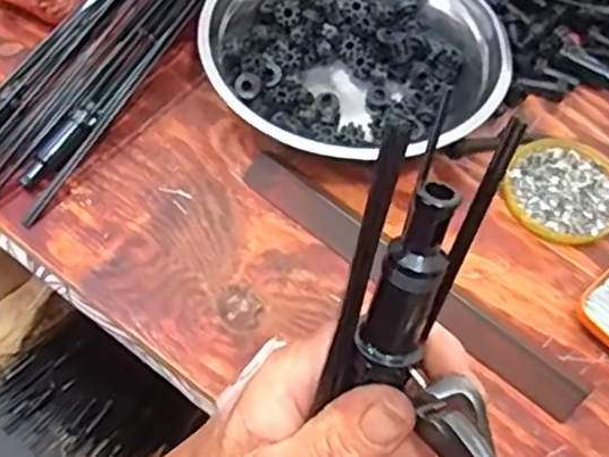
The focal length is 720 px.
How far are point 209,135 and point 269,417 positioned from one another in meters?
0.33

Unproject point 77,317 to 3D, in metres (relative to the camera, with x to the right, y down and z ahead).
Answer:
(-0.372, 0.146, 1.164)

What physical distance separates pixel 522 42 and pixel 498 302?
235mm

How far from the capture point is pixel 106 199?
51.9 cm

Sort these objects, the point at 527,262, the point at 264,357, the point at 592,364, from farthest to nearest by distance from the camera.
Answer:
the point at 527,262 > the point at 592,364 > the point at 264,357

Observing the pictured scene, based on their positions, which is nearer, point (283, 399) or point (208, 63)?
point (283, 399)

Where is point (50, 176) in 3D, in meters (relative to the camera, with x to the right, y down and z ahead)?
(-0.185, -0.038, 0.516)

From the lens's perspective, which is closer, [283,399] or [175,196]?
[283,399]

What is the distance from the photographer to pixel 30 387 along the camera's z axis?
3.846 ft

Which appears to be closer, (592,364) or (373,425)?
(373,425)

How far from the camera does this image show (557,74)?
0.59 m

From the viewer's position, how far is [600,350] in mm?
473

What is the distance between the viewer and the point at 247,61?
1.812 feet

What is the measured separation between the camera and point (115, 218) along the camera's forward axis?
509 mm

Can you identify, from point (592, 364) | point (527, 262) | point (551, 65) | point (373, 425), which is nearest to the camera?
point (373, 425)

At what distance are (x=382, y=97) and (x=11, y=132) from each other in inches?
11.05

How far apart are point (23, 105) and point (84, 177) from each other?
0.07 metres

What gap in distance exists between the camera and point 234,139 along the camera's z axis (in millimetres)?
550

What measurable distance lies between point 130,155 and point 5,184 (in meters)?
0.09

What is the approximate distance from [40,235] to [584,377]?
1.228 feet

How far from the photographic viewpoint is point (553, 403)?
452 mm

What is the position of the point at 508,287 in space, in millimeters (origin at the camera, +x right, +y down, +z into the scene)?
(137, 39, 494)

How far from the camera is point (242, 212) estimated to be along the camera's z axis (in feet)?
1.70
